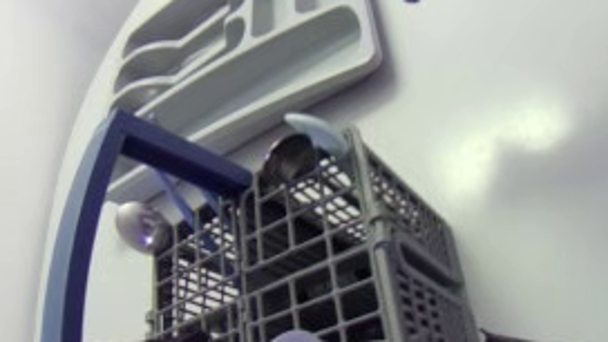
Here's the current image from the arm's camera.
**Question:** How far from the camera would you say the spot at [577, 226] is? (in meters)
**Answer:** I'd say 0.263 meters.

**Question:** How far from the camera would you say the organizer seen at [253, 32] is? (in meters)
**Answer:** I'd say 0.490 meters.

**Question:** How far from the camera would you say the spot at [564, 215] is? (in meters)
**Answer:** I'd say 0.270 meters.

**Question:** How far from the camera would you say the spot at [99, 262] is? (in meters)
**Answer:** I'd say 0.577 meters.

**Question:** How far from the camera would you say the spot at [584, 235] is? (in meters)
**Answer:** I'd say 0.258 meters.

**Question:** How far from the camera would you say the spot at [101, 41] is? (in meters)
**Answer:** I'd say 1.023 meters.

